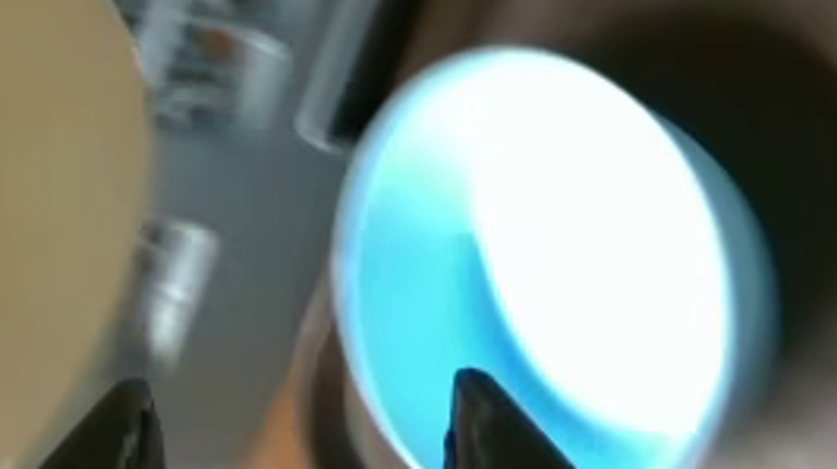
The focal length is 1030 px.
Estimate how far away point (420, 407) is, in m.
0.291
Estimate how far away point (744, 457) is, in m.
0.256
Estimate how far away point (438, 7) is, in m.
0.342
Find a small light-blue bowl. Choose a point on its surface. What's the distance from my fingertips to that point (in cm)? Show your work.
Where the fingertips would meet: at (281, 462), depth ≈ 9.5 cm
Small light-blue bowl: at (549, 234), depth ≈ 30.4 cm
Ahead = object depth - fingertip depth = 30.4 - 9.5 = 20.9 cm
Right of the fingertips ≈ 7.9 cm
Down from the fingertips ≈ 0.9 cm
Straight-line distance = √(ahead² + right² + down²) = √(20.9² + 7.9² + 0.9²) = 22.4 cm
